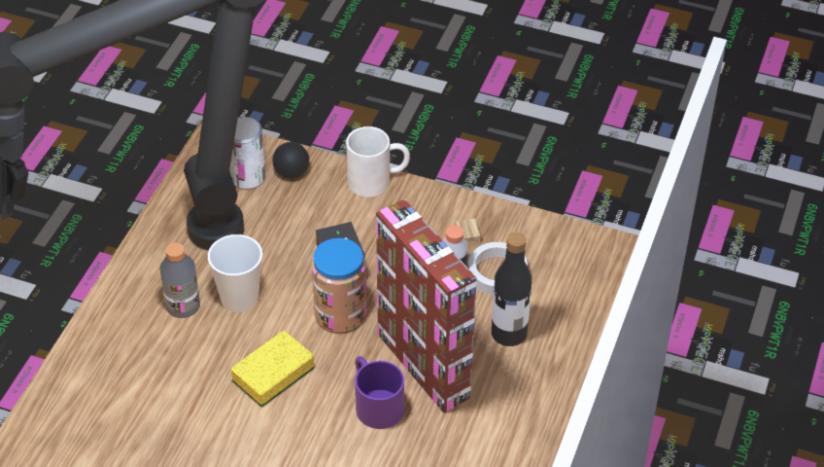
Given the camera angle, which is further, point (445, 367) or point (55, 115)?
point (55, 115)

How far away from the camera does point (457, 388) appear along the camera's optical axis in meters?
2.639

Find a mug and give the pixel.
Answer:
(379, 393)

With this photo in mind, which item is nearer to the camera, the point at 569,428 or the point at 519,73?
the point at 569,428

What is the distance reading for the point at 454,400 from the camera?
104.60 inches

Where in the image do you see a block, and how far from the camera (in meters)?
(469, 231), 2.903 meters

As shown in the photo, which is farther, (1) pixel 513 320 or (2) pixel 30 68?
(1) pixel 513 320

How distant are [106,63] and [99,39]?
74.52 inches

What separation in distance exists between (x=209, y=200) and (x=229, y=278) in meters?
0.161

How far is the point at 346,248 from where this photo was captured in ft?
8.865

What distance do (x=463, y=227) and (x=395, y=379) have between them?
1.220 ft

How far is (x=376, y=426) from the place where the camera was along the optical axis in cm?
263.8

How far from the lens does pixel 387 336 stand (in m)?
2.735

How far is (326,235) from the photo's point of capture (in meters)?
2.816

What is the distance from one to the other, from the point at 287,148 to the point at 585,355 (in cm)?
65.6

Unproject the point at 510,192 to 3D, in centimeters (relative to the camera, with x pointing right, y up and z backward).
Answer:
(24.0, 10.1, -407.6)

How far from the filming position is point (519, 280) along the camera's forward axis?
2645 mm

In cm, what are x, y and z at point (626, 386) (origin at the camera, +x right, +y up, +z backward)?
(32.0, -22.9, -249.8)

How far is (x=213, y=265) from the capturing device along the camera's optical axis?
276.0 centimetres
